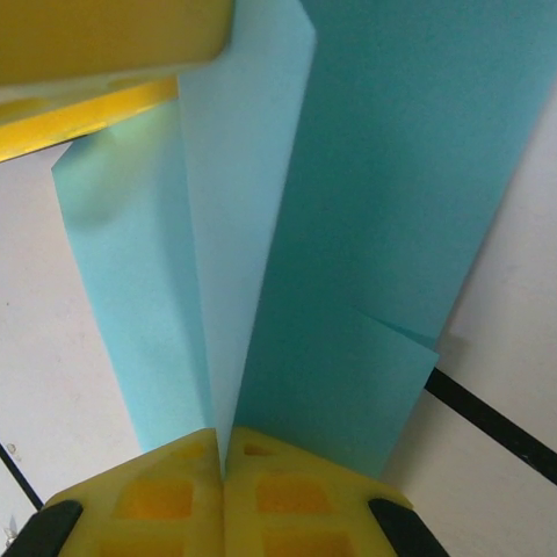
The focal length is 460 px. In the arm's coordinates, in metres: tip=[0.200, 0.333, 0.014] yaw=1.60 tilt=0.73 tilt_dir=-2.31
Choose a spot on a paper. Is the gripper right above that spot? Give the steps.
Paper: pixel (121, 179)
Spot straight below the gripper: (233, 446)
Offset right in the image ≈ -0.025 m
Offset up in the image ≈ 0.059 m
Image right, in the arm's axes = (cos(yaw), sin(yaw)) = (cos(1.60), sin(1.60)) = (-0.029, 1.000)
Image up, in the arm's axes = (-sin(yaw), cos(yaw)) = (-1.000, -0.029)
Move = offset right × image right + offset up × image up = -0.025 × (-0.029, 1.000) + 0.059 × (-1.000, -0.029) = (-0.058, -0.027) m
Goal = tip + move = (0.200, 0.333) + (-0.058, -0.027) = (0.142, 0.306) m
Length of the move = √((-0.058)² + (-0.027)²) = 0.064 m
Lined up (within 0.02 m)? 0.064 ≥ 0.02, so no
